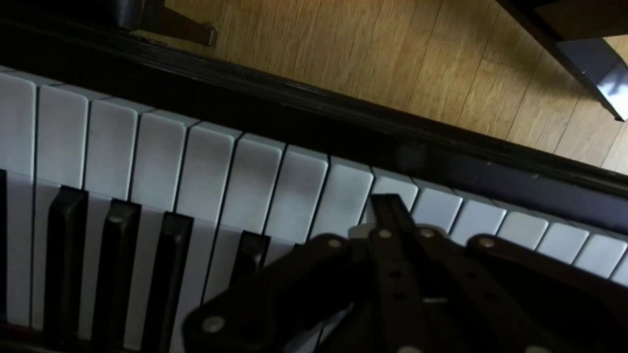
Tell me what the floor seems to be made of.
It seems to be made of light brown wooden planks or a wood-look laminate.
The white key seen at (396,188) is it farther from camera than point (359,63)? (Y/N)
N
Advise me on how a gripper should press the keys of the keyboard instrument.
Press straight down near the front edge of a single key with light, controlled force, keeping clear of the neighboring keys.
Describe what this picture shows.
A dark robotic gripper hovers over the black and white keys of a piano-like keyboard, with a floor visible beyond its dark front edge.
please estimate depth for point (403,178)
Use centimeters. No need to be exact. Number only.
19
